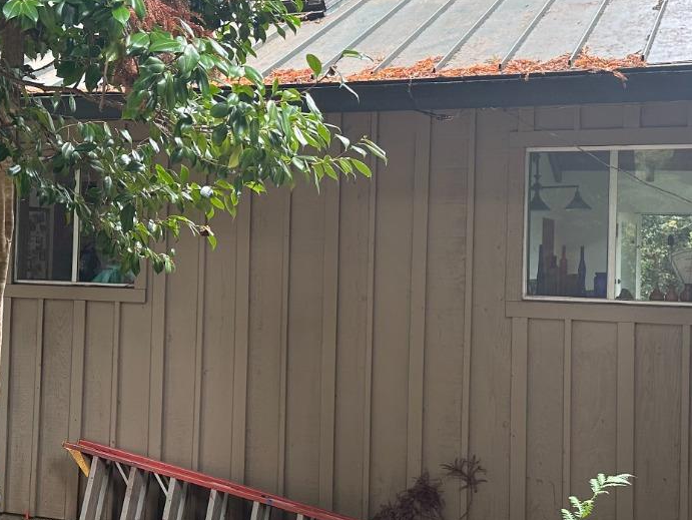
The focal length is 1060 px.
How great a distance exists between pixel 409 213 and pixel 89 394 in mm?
2576

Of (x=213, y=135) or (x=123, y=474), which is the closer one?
(x=213, y=135)

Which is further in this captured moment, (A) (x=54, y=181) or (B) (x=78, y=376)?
(B) (x=78, y=376)

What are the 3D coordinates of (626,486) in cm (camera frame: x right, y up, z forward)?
(149, -120, 562)

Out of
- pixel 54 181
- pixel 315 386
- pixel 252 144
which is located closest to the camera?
pixel 252 144

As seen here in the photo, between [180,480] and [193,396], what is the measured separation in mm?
531

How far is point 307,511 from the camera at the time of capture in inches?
242

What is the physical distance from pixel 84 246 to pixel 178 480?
1755 mm

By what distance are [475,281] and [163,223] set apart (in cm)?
212

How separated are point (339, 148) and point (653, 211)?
1.83m

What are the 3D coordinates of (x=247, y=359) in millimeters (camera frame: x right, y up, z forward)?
(-612, -619, 6585)

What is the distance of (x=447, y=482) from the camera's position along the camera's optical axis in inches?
237

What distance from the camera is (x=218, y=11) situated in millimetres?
4180

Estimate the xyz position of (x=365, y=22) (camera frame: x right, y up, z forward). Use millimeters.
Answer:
(117, 1459, 6490)

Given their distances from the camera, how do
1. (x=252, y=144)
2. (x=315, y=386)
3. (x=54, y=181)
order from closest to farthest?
(x=252, y=144) < (x=54, y=181) < (x=315, y=386)

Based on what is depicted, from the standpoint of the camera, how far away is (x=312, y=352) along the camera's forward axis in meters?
6.40

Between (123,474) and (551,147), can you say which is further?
(123,474)

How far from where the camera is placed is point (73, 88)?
4.37 meters

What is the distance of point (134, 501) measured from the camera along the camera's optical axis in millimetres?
6730

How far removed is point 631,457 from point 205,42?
3400 millimetres

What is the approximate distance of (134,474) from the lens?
6729 mm

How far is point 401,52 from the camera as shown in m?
5.70

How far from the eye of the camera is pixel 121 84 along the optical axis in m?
3.68
